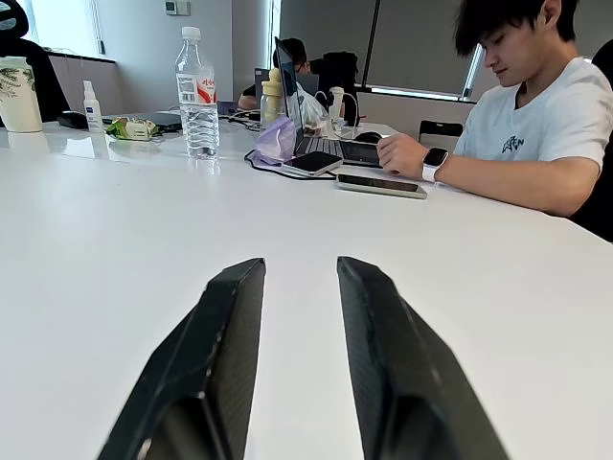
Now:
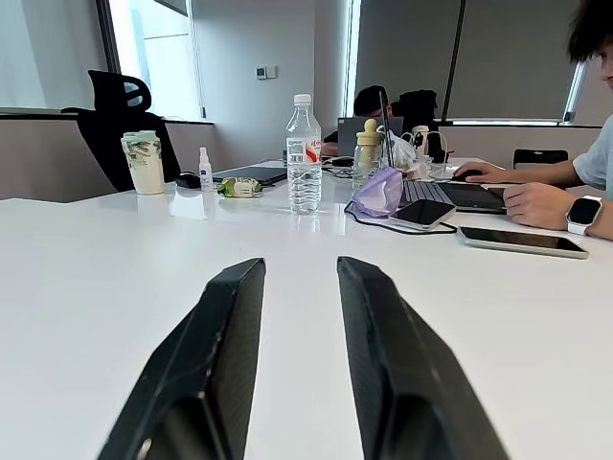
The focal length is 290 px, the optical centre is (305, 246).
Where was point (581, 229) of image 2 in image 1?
[431, 175]
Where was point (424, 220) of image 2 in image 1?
[312, 168]
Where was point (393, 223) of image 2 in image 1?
[285, 170]
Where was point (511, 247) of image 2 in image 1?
[371, 189]
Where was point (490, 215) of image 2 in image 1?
[371, 168]
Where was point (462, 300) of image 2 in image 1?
[316, 223]
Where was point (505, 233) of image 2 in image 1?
[373, 180]
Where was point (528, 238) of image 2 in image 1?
[390, 184]
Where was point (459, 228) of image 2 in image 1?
[337, 175]
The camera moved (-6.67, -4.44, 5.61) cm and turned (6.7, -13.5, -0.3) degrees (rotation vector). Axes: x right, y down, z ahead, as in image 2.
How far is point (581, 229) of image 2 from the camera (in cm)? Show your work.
In image 1: (431, 175)
Lens distortion: small
With the camera's turn undone = (431, 175) rotated by (-6.7, 13.5, 0.3) degrees = (519, 204)
Parallax in x = 519 - 581 = -62 px
Pixels from centre = 519 - 305 = 214 px
Depth = (focal length × move right - pixels from centre × move ahead) / parallax = (290 × (-6.67) - 214 × 5.61) / (-62) = (-1934.3 - 1200.54) / (-62) = -3134.84 / (-62) = 50.6 cm
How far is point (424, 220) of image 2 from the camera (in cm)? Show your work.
In image 1: (312, 168)
Lens distortion: small
With the camera's turn undone = (312, 168) rotated by (-6.7, 13.5, 0.3) degrees = (381, 202)
Parallax in x = 381 - 424 = -43 px
Pixels from centre = 381 - 305 = 76 px
Depth = (focal length × move right - pixels from centre × move ahead) / parallax = (290 × (-6.67) - 76 × 5.61) / (-43) = (-1934.3 - 426.36) / (-43) = -2360.66 / (-43) = 54.9 cm
